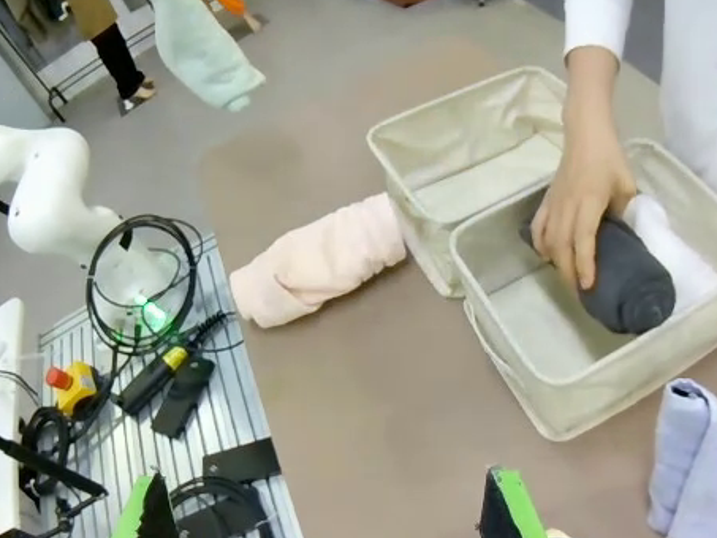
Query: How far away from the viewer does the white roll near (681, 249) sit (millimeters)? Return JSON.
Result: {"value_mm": 567}
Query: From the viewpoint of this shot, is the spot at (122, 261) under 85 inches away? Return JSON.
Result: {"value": true}
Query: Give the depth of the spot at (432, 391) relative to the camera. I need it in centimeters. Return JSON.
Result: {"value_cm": 65.1}
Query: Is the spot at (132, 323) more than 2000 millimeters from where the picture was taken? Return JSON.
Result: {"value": false}
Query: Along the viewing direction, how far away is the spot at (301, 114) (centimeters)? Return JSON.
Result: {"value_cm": 109.4}
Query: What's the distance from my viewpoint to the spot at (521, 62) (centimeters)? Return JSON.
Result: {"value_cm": 242.4}
